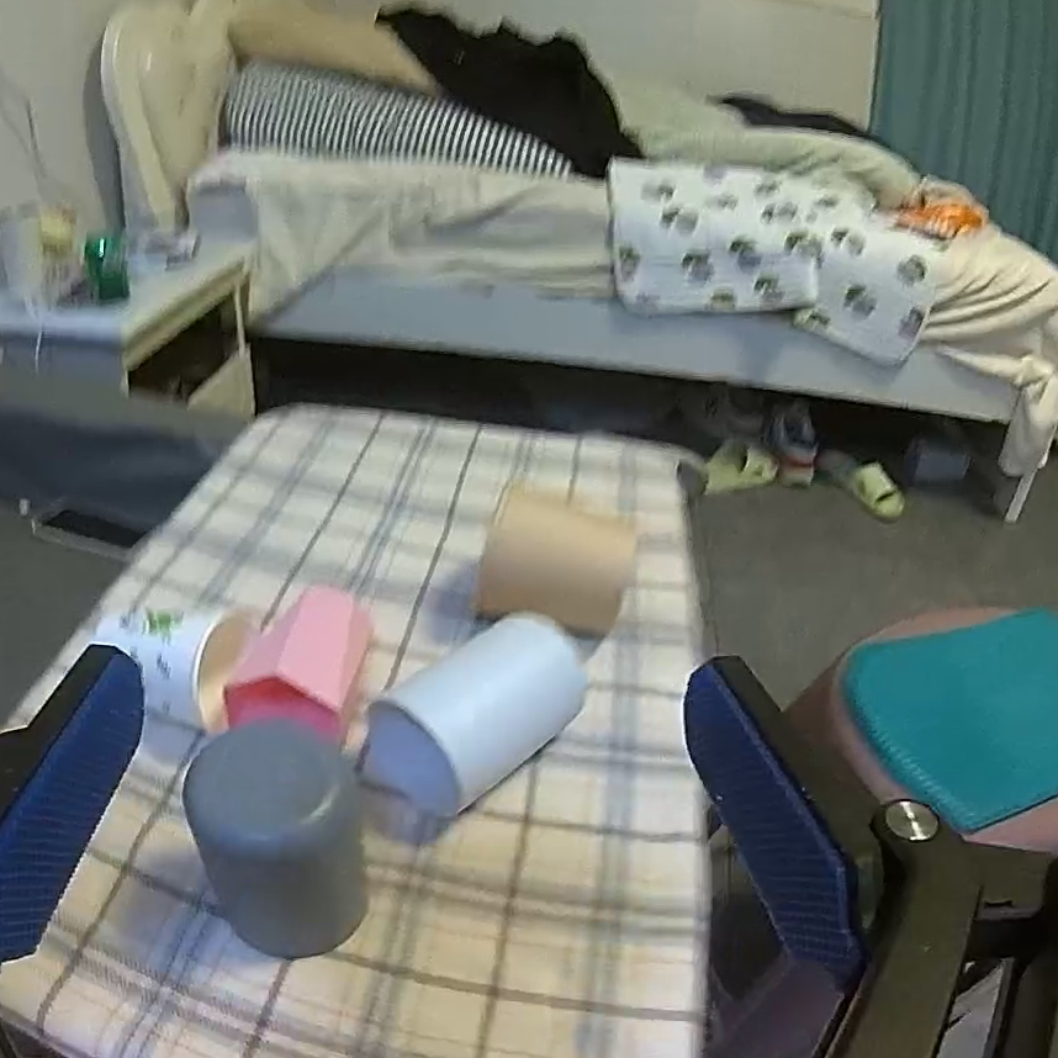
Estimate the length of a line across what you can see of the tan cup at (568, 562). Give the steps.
Actual span: about 9.1 cm
Opposite edges: (485, 546), (633, 575)
Span in the image = sqrt((633 - 485)^2 + (575 - 546)^2) = 151 px
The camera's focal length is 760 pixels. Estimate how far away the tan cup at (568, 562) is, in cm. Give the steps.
Depth = focal length * actual span / span in the image = 760 * 9.1 / 151 = 45.8 cm
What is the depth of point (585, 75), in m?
1.543
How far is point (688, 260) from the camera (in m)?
1.337
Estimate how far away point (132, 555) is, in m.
0.846
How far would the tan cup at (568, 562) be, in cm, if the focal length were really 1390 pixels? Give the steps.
Depth = focal length * actual span / span in the image = 1390 * 9.1 / 151 = 83.8 cm
